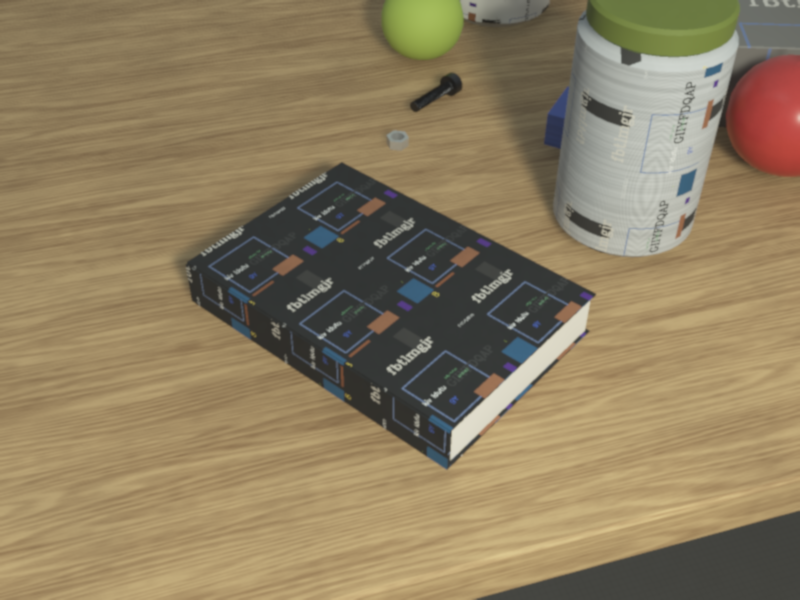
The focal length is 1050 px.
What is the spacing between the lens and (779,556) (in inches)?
53.13

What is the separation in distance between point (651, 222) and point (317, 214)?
18.7 centimetres

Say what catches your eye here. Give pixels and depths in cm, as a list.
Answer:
- nut (397, 140): 68.3 cm
- jar (642, 120): 54.0 cm

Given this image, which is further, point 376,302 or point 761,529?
point 761,529

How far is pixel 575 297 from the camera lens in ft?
1.777

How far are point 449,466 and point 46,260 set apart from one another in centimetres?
27.1

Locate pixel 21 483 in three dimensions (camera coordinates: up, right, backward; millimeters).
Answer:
(-85, -175, -485)

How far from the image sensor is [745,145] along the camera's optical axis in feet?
2.120

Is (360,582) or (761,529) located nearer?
(360,582)

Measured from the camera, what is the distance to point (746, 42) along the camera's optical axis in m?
0.672

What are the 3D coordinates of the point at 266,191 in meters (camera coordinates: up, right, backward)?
(0.068, -0.083, -0.652)

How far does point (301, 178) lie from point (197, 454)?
0.225 m

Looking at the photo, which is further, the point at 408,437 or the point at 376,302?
the point at 376,302

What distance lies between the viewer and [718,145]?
0.694m

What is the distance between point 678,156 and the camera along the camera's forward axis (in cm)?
55.6

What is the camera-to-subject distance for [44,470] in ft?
1.611

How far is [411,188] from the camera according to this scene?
2.152ft

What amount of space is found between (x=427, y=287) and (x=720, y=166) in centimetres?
24.6
